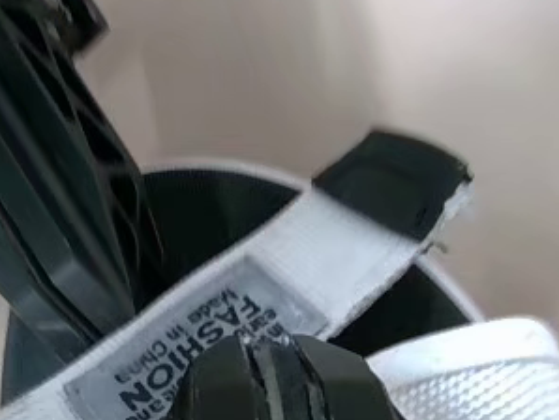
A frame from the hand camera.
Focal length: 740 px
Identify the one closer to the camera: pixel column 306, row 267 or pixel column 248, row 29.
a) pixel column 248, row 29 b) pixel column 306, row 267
b
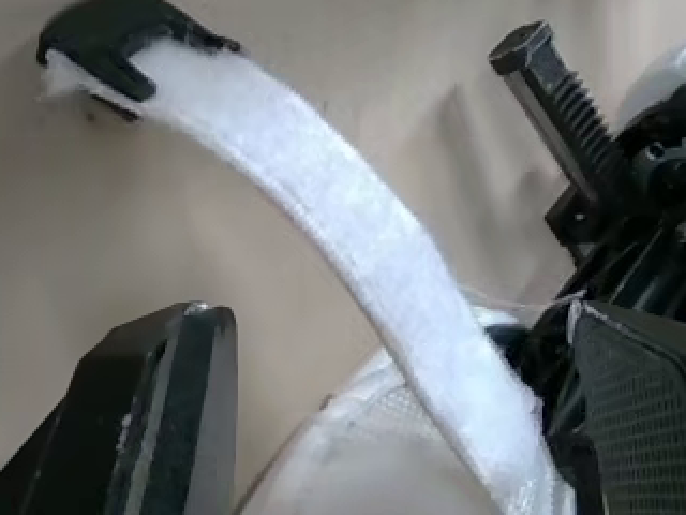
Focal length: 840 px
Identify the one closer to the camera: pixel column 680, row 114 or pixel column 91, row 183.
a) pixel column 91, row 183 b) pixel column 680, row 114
a
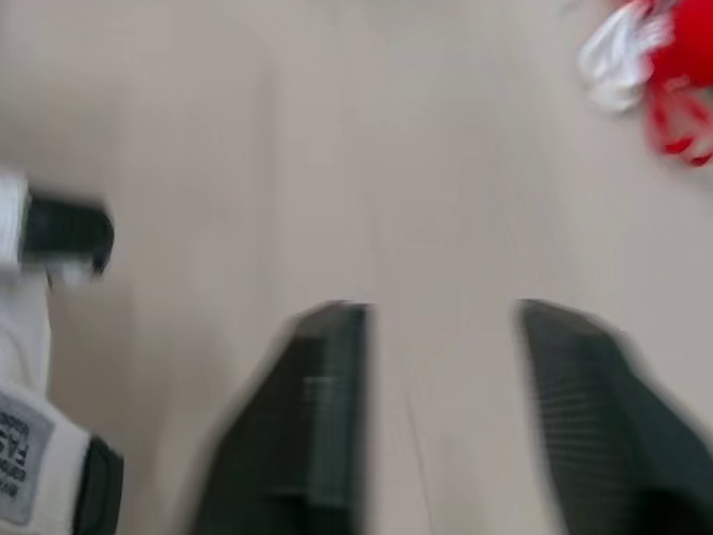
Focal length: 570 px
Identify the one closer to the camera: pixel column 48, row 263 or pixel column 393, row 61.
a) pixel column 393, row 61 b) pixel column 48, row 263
b
